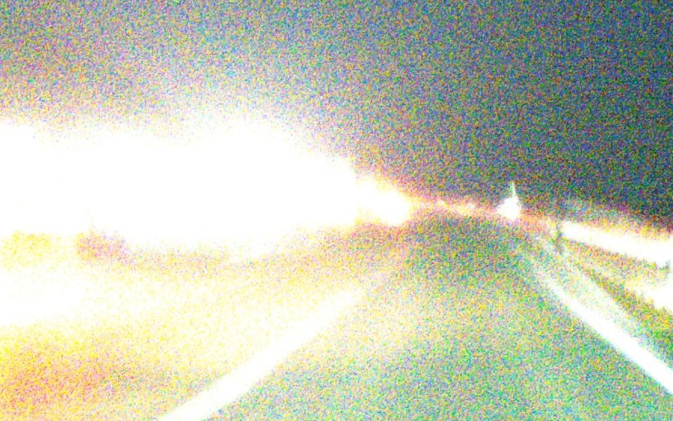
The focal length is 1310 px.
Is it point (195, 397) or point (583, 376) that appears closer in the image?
point (195, 397)

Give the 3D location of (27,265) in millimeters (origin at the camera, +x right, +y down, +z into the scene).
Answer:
(-5705, 964, 24987)

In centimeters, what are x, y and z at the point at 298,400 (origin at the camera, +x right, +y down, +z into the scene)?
(-28, 136, 994)

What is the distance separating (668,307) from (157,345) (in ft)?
29.5

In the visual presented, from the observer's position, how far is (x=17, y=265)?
24.9m

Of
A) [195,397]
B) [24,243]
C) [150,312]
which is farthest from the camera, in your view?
[24,243]

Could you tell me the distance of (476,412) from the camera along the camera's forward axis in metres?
9.67

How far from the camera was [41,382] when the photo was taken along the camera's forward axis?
35.1ft

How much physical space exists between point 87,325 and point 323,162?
206 feet

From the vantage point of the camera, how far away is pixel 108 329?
1523 cm

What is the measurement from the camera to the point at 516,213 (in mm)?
65765

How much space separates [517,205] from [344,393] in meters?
56.1

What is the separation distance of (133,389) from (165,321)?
564 cm

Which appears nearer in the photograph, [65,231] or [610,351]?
[610,351]

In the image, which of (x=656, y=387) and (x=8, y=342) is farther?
(x=8, y=342)

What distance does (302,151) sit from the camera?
78676 millimetres

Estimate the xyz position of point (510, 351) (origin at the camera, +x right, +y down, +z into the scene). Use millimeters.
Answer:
(1762, 1358, 13206)

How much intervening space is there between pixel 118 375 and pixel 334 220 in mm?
67569

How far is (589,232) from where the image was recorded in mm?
35393

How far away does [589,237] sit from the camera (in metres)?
35.1

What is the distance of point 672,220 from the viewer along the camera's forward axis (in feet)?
52.7

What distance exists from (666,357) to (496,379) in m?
2.51

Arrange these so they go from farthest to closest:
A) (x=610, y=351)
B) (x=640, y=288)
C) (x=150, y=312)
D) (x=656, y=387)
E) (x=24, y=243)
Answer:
(x=24, y=243)
(x=640, y=288)
(x=150, y=312)
(x=610, y=351)
(x=656, y=387)
